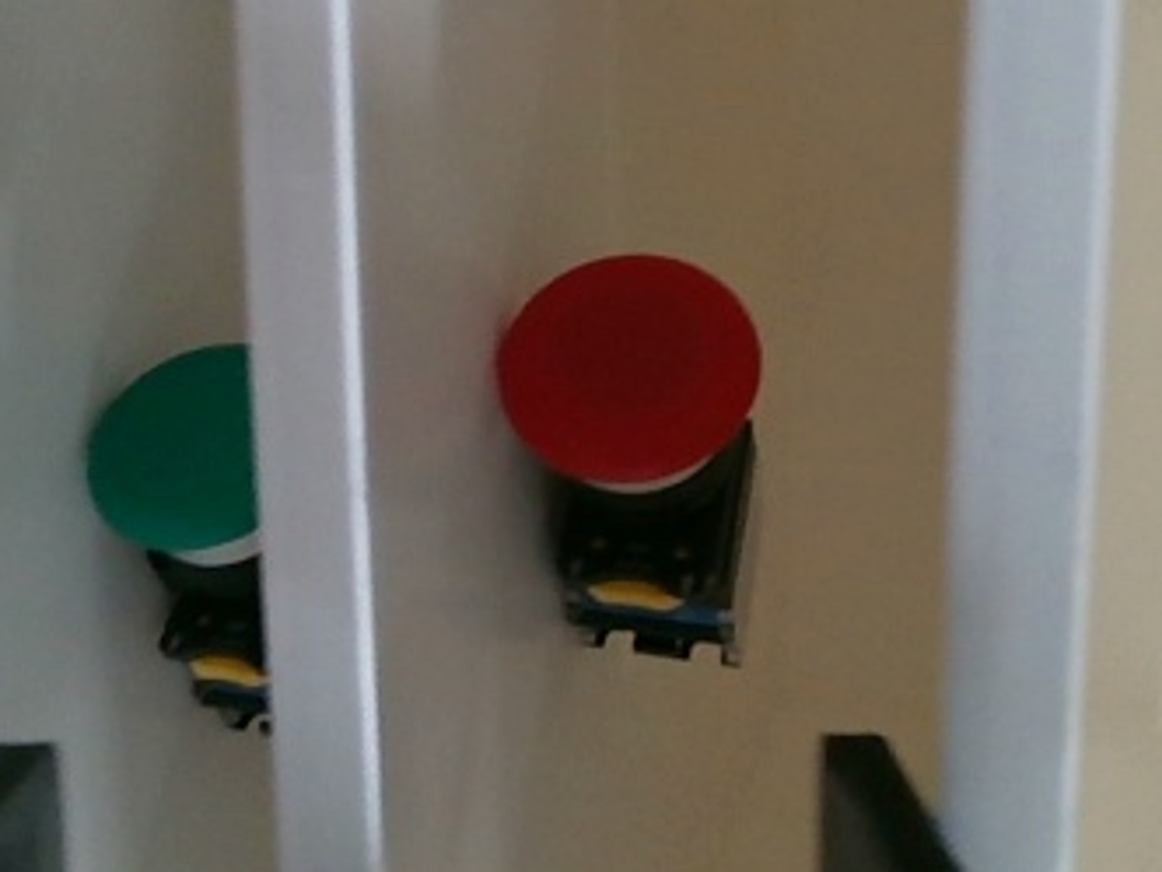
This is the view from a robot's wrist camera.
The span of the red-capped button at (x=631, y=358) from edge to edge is 37 mm.
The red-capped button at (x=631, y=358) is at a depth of 196 mm.
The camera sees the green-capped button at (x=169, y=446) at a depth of 212 mm.
